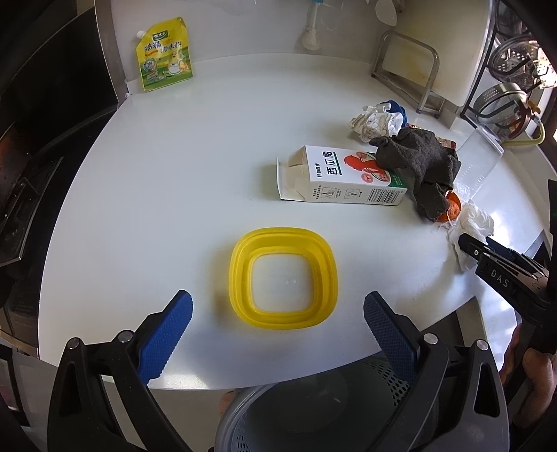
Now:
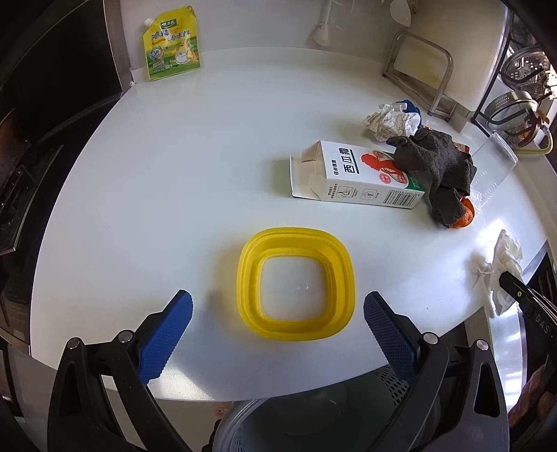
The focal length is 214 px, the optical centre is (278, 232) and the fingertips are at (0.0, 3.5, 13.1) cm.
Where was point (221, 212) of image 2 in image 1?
[215, 217]
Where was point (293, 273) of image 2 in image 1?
[281, 269]
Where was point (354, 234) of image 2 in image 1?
[339, 232]
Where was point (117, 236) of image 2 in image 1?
[120, 243]
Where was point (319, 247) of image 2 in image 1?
[305, 245]
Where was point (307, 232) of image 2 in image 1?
[294, 231]
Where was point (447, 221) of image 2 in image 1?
[432, 215]
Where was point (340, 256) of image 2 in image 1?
[324, 253]
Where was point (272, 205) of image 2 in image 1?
[262, 207]
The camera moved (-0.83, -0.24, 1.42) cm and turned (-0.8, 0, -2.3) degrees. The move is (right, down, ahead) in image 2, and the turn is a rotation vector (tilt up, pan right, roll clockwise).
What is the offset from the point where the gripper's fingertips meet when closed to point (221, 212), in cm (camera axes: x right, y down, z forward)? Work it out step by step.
Match in image 1: (215, 217)
Lens distortion: small
With the camera's turn undone = (215, 217) rotated by (0.8, 0, 2.3) degrees = (216, 211)
Parallax in x = 216 - 221 = -5 px, too small to triangulate
Estimated depth ≈ 16.5 cm
Right of the camera = (x - centre x) · depth / focal length = (221 - 278) · 16.5 / 214 = -4.4 cm
Down from the camera = (y - centre y) · depth / focal length = (212 - 232) · 16.5 / 214 = -1.5 cm
Offset = (right, down, depth) - fingertips = (-4.4, -1.5, 16.5) - (0.0, 3.5, 13.1) = (-4.4, -5.0, 3.4) cm
Between the fingers? no
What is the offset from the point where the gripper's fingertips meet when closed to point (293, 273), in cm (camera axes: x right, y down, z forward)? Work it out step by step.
Match in image 1: (281, 269)
Lens distortion: small
With the camera's turn undone = (281, 269) rotated by (0.8, 0, 2.3) degrees = (280, 266)
Parallax in x = 280 - 293 = -13 px
Pixels from centre = 280 - 278 = 2 px
Depth = (focal length · move right - pixels from centre · move ahead) / parallax = (214 · (-0.83) - 2 · 1.42) / (-13) = (-177.62 - 2.84) / (-13) = -180.46 / (-13) = 13.9 cm
Right of the camera = (x - centre x) · depth / focal length = (293 - 278) · 13.9 / 214 = 1.0 cm
Down from the camera = (y - centre y) · depth / focal length = (273 - 232) · 13.9 / 214 = 2.7 cm
Offset = (right, down, depth) - fingertips = (1.0, 2.7, 13.9) - (0.0, 3.5, 13.1) = (1.0, -0.8, 0.8) cm
Between the fingers? maybe
